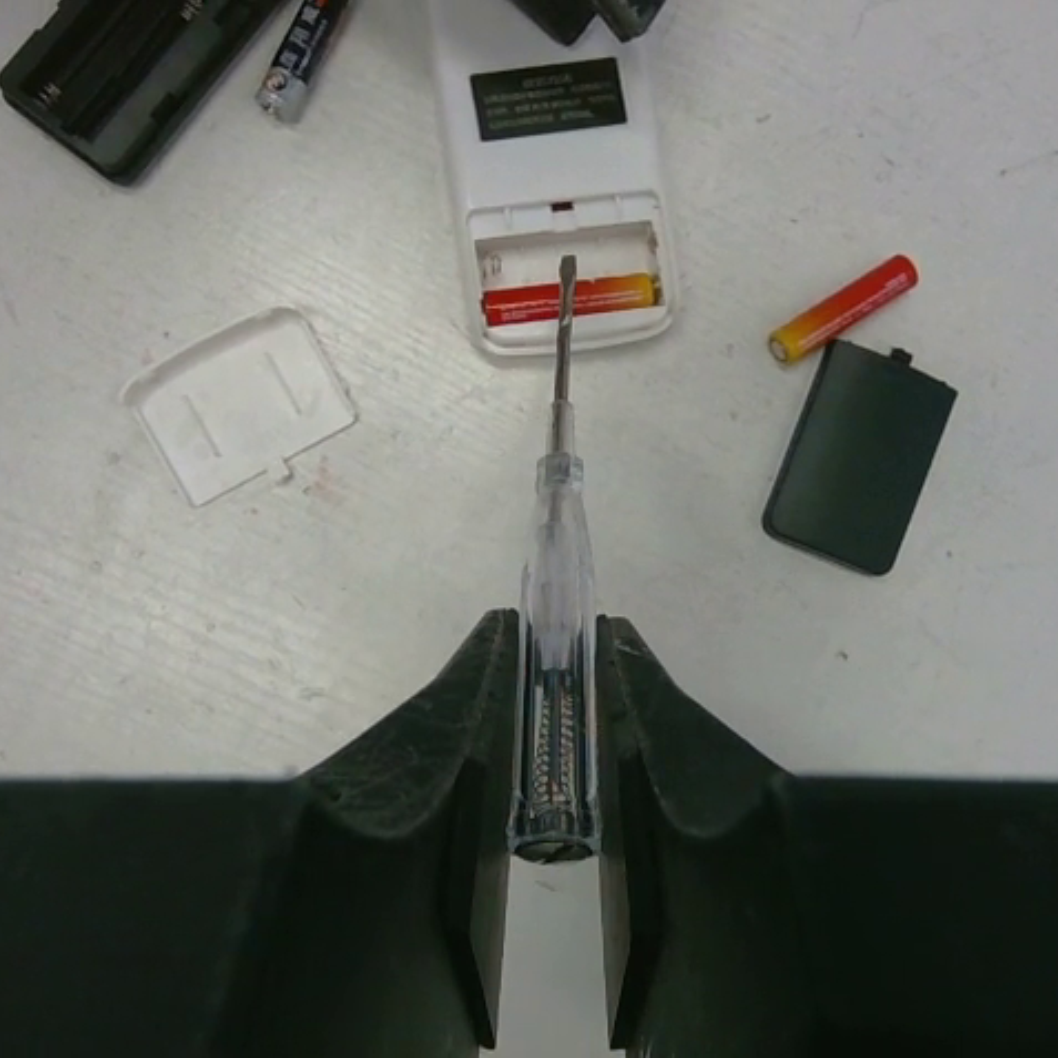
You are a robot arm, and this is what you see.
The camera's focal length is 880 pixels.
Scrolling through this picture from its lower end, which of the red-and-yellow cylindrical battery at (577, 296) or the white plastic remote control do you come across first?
the red-and-yellow cylindrical battery
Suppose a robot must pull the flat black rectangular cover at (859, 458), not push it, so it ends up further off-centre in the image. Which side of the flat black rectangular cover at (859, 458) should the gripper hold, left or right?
right
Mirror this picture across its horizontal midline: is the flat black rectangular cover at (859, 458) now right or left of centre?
right
